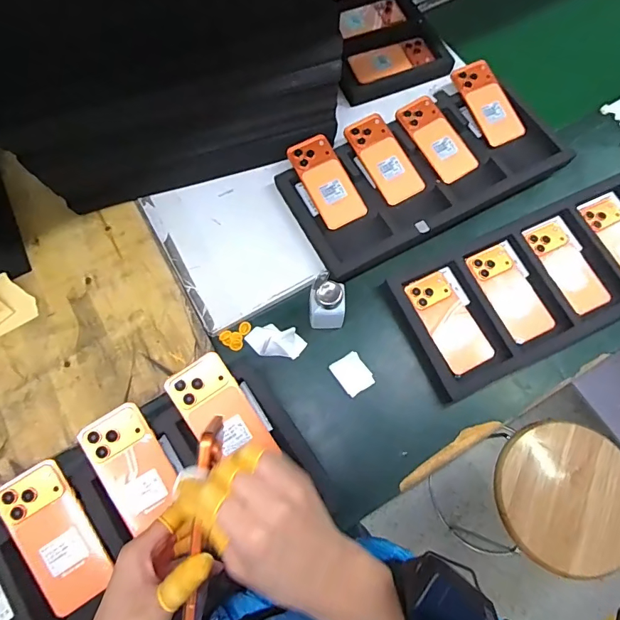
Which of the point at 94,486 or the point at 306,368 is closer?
the point at 94,486

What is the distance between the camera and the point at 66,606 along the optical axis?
19.36 inches

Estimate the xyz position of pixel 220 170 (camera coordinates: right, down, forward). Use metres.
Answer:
(-0.175, -0.270, 0.820)

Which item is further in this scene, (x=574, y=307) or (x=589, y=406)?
(x=589, y=406)

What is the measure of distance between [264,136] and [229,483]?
64.9cm

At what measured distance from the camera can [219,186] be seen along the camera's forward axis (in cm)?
82.4

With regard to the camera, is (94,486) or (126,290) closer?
(94,486)

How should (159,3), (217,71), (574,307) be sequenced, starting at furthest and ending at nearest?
1. (574,307)
2. (217,71)
3. (159,3)

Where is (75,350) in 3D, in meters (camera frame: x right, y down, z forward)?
(-0.406, 0.070, 0.731)

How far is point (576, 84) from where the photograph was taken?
3.152 feet

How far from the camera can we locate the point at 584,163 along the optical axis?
85.6 cm

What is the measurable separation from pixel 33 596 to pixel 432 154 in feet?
2.941

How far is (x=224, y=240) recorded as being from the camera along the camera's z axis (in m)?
0.777

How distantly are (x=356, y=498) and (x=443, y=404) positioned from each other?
0.679 ft

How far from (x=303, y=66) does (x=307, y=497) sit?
601 millimetres

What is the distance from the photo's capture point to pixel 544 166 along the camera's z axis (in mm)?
791

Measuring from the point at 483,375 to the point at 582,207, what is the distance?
402 millimetres

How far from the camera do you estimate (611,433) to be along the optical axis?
1415 millimetres

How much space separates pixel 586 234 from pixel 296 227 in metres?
0.548

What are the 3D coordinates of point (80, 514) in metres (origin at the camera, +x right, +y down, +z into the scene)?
(-0.282, 0.251, 0.519)

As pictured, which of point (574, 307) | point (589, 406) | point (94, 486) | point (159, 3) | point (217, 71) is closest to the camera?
point (94, 486)

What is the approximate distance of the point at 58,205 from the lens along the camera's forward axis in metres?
0.863

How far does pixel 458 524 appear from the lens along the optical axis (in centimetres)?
140.3
